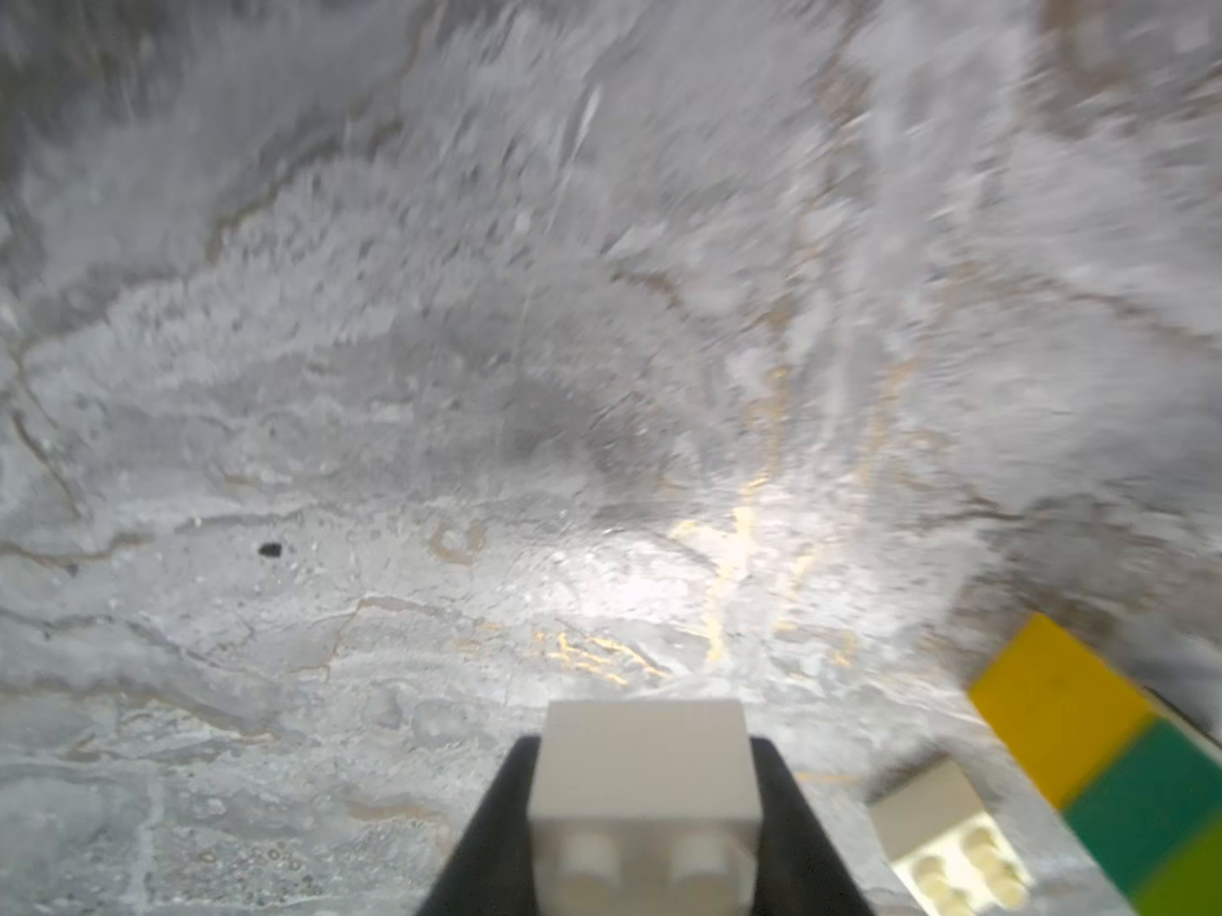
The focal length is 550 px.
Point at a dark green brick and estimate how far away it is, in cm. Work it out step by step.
Position in the image: (1162, 789)
Opposite edges: (1093, 857), (1202, 753)
Size in the image = sqrt((1202 - 1093)**2 + (857 - 753)**2) = 151 px
Real size ~ 3.0 cm
Depth = focal length * real size / size in the image = 550 * 3.0 / 151 = 10.9 cm
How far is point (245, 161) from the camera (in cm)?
11.8
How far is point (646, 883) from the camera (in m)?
0.072
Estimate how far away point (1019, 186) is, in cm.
12.4
